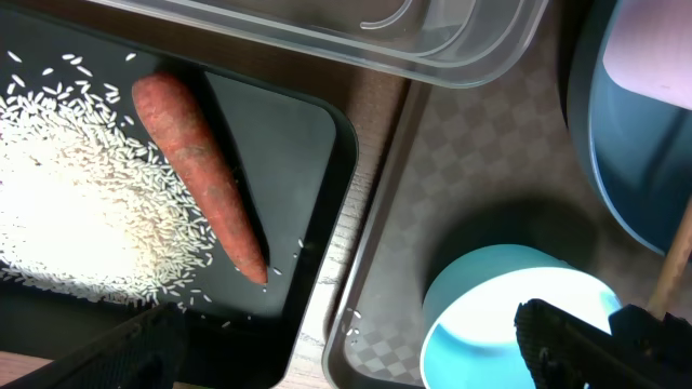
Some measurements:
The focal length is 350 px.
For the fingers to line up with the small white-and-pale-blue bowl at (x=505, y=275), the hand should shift 8 centimeters right.
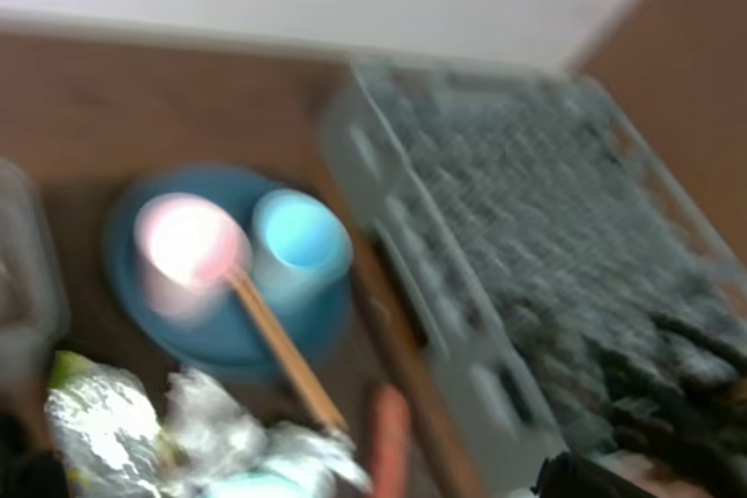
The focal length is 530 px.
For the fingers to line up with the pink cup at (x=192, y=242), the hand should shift 9 centimeters left.
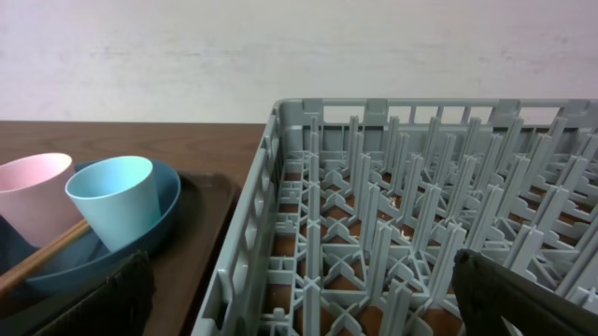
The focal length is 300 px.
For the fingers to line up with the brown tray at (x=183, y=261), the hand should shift 12 centimeters left.
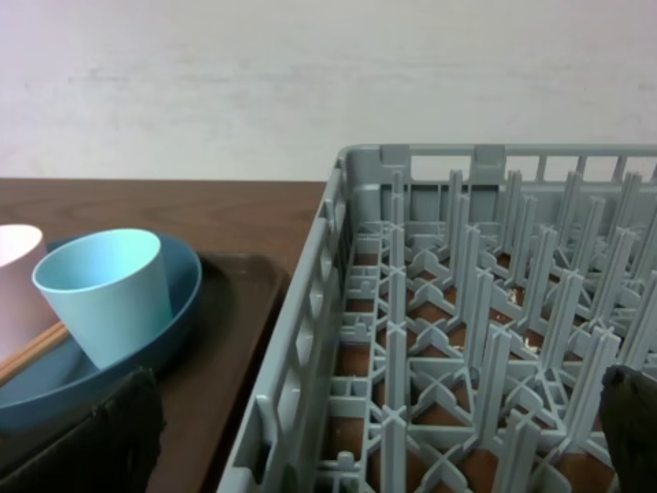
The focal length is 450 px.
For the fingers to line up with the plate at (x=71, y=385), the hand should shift 17 centimeters left.
